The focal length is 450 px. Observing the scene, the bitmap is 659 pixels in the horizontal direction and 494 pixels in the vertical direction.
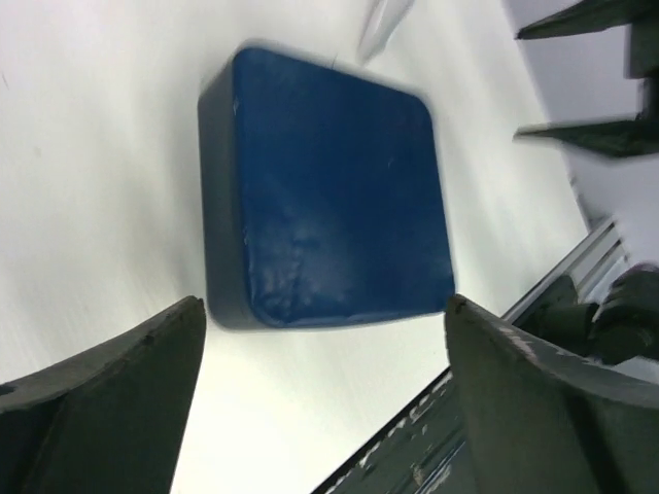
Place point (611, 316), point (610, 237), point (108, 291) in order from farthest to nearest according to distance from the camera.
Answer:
point (610, 237) > point (611, 316) > point (108, 291)

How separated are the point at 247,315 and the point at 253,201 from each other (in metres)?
0.067

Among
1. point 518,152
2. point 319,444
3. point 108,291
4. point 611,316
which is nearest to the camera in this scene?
point 108,291

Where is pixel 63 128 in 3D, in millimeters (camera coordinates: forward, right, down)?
(269, -162, -72)

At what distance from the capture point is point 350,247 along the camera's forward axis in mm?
299

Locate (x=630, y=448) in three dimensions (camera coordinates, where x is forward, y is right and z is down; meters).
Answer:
(0.058, 0.040, 0.026)

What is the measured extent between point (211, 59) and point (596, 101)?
0.600 metres

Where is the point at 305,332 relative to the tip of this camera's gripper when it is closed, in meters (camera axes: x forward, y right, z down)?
(0.193, -0.017, 0.047)

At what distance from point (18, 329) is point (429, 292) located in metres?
0.262

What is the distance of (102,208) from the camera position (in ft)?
0.899

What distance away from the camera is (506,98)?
1.919ft

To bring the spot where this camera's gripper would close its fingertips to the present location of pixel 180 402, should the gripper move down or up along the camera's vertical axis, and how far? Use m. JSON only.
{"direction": "down", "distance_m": 0.024}

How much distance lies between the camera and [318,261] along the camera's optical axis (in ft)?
0.927

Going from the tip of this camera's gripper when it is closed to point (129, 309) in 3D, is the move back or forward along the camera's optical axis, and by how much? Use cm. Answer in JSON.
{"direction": "forward", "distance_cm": 12.3}

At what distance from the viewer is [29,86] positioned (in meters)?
0.262

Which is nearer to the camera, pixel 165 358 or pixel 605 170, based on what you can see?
pixel 165 358

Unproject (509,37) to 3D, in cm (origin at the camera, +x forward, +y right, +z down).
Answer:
(62.1, 25.2, -29.4)

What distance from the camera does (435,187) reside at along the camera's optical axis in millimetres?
361

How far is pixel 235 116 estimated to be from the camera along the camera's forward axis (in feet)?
0.884

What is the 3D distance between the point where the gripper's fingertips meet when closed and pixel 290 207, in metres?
0.138

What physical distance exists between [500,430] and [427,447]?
1.065ft

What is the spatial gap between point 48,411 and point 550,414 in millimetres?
83

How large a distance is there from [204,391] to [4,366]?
0.111 metres

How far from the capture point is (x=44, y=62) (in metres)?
0.269

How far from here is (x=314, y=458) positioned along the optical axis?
1.075 ft

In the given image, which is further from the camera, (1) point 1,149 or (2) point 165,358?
(1) point 1,149

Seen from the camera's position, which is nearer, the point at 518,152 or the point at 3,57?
the point at 3,57
